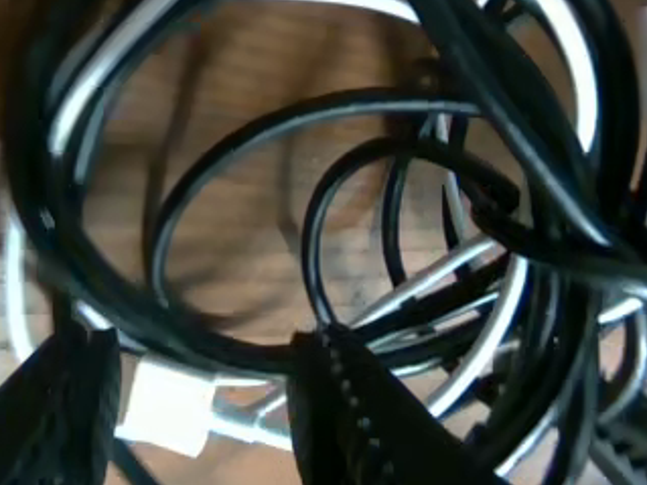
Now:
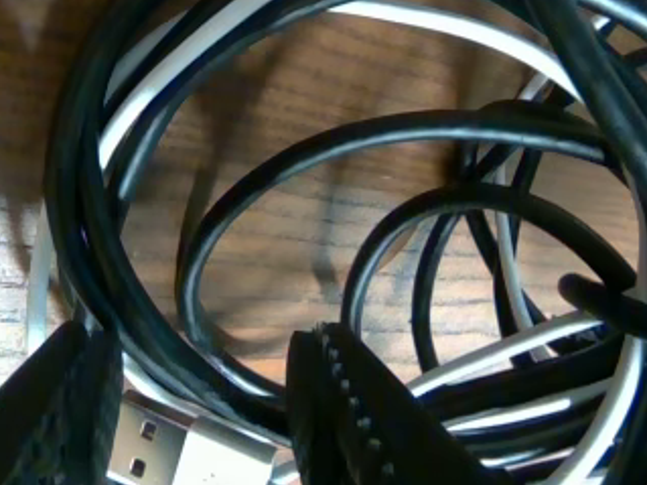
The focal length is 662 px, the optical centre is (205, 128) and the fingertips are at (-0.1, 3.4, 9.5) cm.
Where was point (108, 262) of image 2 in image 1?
[75, 248]
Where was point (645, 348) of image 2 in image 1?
[527, 262]
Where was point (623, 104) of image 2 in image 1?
[471, 62]
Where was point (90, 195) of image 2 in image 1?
[49, 193]
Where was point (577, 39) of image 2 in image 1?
[429, 7]
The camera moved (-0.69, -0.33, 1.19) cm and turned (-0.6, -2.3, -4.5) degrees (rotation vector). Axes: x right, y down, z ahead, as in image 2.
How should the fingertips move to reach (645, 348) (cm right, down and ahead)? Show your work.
Same point in image 1: (527, 262)
Lens distortion: small
Corrected for the turn = (527, 262) rotated by (0.6, 2.3, 4.5) degrees = (548, 284)
Parallax in x = 548 − 645 = -97 px
Pixels from centre = 548 − 205 = 343 px
Depth = (focal length × move right − pixels from centre × move ahead) / parallax = (662 × (-0.69) − 343 × 1.19) / (-97) = (-456.78 − 408.17) / (-97) = -864.95 / (-97) = 8.9 cm
Right of the camera = (x − centre x) × depth / focal length = (645 − 205) × 8.9 / 662 = 5.9 cm
Down from the camera = (y − centre y) × depth / focal length = (348 − 128) × 8.9 / 662 = 3.0 cm
From the fingertips = (right, down, depth) − fingertips = (5.9, 3.0, 8.9) − (-0.1, 3.4, 9.5) = (6.0, -0.4, -0.6) cm
Would the fingertips close on that exact spot? no
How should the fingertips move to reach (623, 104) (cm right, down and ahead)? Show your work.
Same point in image 1: (471, 62)
Lens distortion: small
Corrected for the turn = (471, 62) rotated by (0.6, 2.3, 4.5) degrees = (507, 76)
Parallax in x = 507 − 623 = -116 px
Pixels from centre = 507 − 205 = 302 px
Depth = (focal length × move right − pixels from centre × move ahead) / parallax = (662 × (-0.69) − 302 × 1.19) / (-116) = (-456.78 − 359.38) / (-116) = -816.16 / (-116) = 7.0 cm
Right of the camera = (x − centre x) × depth / focal length = (623 − 205) × 7.0 / 662 = 4.4 cm
Down from the camera = (y − centre y) × depth / focal length = (104 − 128) × 7.0 / 662 = -0.3 cm
From the fingertips = (right, down, depth) − fingertips = (4.4, -0.3, 7.0) − (-0.1, 3.4, 9.5) = (4.5, -3.7, -2.5) cm
Would the fingertips close on that exact spot? no
